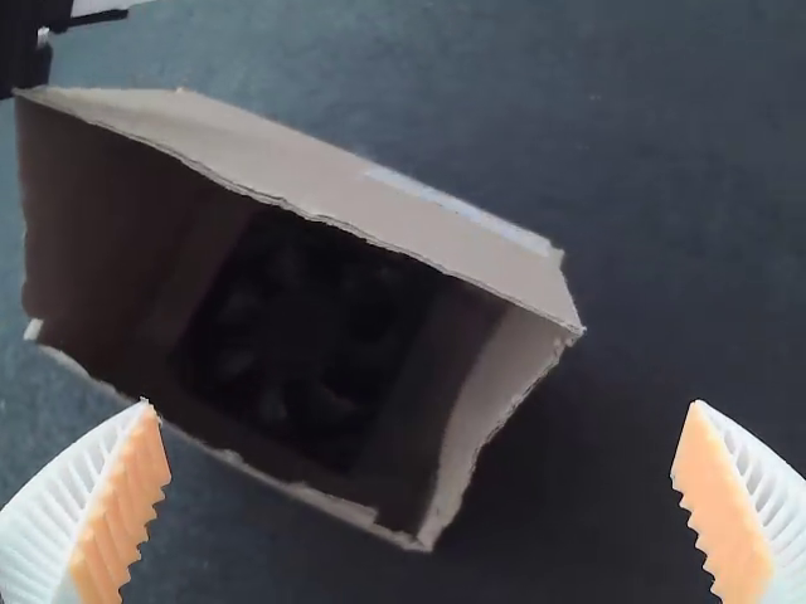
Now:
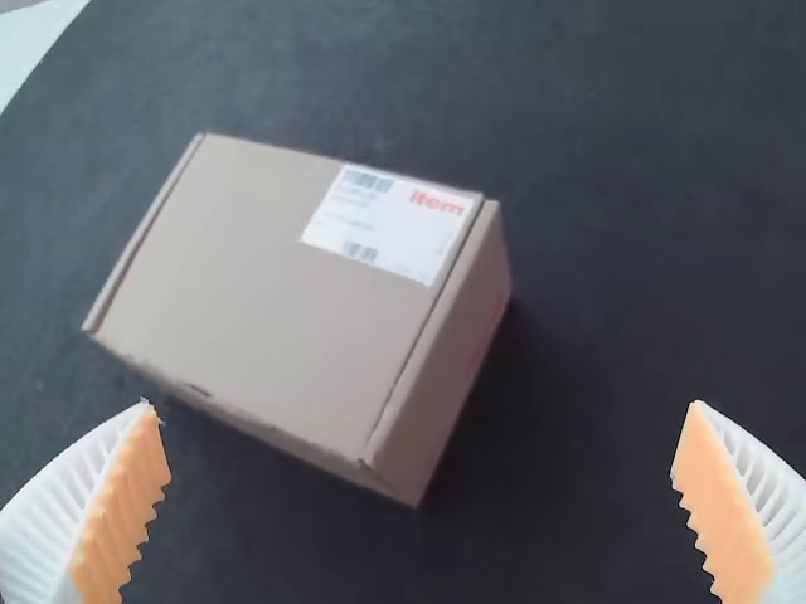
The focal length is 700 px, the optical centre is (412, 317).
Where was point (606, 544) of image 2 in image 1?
[618, 591]
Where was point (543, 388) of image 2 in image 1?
[549, 421]
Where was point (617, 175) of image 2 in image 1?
[628, 183]
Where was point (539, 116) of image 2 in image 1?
[542, 116]
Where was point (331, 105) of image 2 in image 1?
[313, 100]
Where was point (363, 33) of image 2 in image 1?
[348, 23]
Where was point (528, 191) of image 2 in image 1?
[531, 200]
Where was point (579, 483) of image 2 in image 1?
[590, 527]
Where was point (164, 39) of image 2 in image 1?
[136, 29]
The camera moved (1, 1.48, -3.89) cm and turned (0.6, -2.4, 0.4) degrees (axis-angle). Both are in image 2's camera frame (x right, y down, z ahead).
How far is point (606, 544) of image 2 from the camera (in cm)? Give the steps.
Same point in image 1: (618, 591)
Lens distortion: too large to triangulate
Estimated depth ≈ 30.9 cm
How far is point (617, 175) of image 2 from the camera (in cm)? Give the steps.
Same point in image 1: (628, 183)
Lens distortion: too large to triangulate
Estimated depth ≈ 39.9 cm
